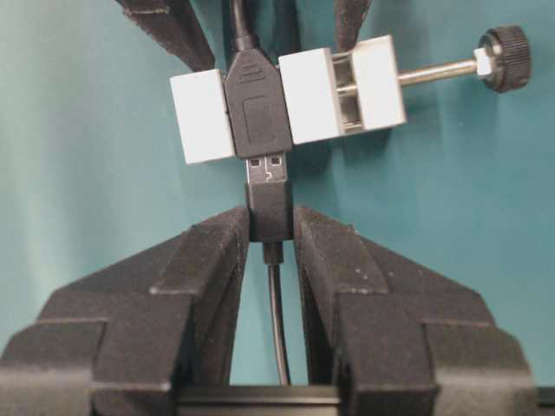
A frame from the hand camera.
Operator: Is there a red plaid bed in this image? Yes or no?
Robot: No
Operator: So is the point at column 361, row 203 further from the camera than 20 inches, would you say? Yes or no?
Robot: No
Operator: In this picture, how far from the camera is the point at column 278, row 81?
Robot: About 6.4 inches
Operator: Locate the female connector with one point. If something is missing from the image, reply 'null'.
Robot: column 260, row 107
